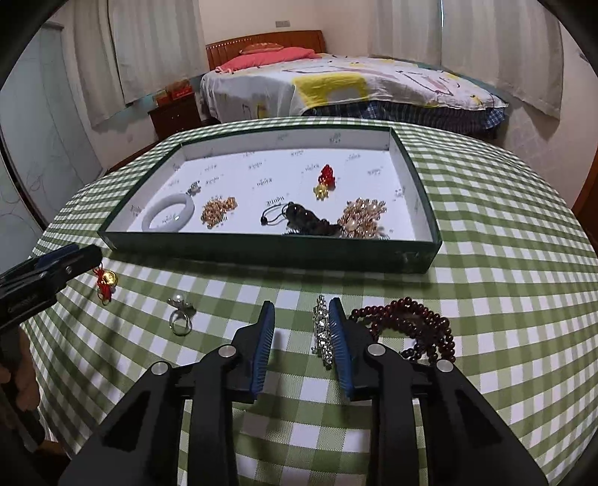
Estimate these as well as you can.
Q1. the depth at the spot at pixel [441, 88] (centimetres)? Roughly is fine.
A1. 67 cm

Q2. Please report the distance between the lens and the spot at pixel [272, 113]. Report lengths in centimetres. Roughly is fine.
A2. 58 cm

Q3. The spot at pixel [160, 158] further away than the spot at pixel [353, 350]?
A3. yep

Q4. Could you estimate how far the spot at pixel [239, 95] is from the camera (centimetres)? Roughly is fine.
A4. 78 cm

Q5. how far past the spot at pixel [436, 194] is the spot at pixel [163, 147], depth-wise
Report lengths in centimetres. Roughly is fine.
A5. 26 cm

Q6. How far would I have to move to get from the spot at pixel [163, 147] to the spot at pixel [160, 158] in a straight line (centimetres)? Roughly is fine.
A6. 15 cm

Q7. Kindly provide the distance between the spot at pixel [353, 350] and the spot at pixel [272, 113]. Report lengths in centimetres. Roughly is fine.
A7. 67 cm

